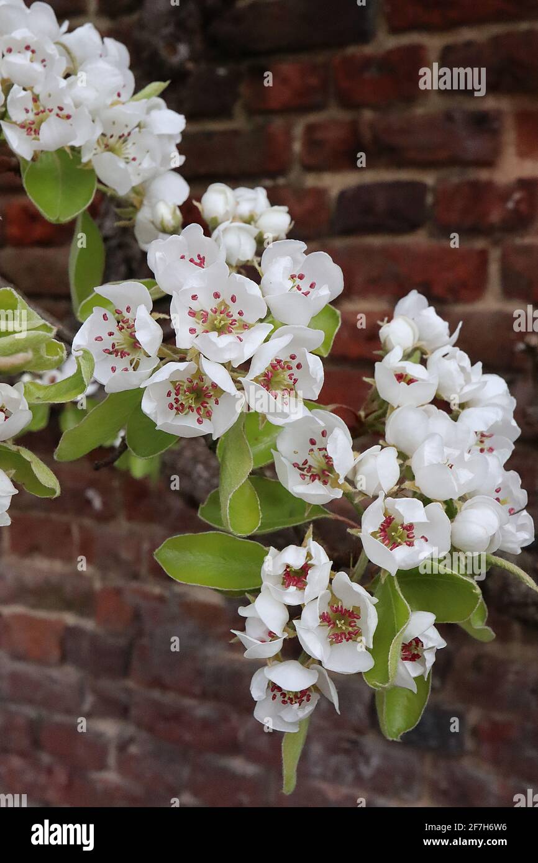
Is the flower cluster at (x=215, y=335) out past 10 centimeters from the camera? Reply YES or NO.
YES
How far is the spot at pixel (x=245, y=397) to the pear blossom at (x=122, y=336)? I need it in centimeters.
5.5 centimeters
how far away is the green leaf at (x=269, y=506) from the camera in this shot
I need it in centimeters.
40.5 centimeters
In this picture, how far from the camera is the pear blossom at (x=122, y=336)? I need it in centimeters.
37.5 centimeters
